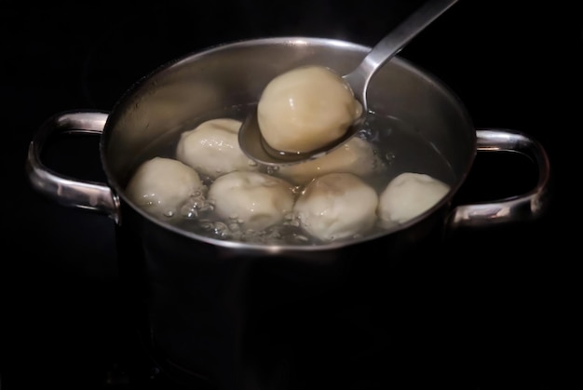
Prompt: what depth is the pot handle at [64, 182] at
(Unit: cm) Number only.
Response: 50

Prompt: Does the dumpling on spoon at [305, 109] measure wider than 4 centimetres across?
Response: yes

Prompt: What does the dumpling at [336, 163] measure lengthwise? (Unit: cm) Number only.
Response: 6

